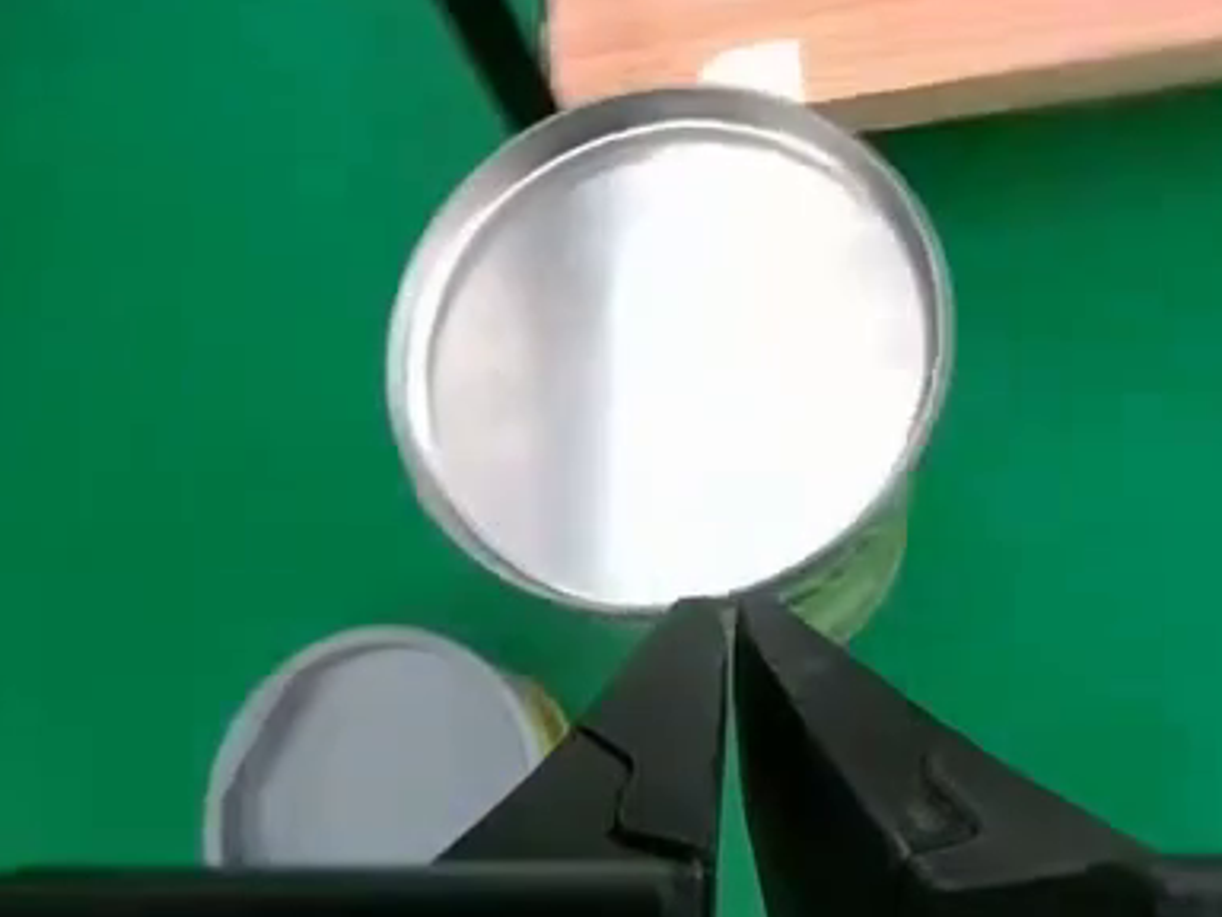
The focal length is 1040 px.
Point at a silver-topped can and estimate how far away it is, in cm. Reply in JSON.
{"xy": [669, 323], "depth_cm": 13.0}
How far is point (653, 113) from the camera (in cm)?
13.7
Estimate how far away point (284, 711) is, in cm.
19.5
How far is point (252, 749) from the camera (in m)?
0.193
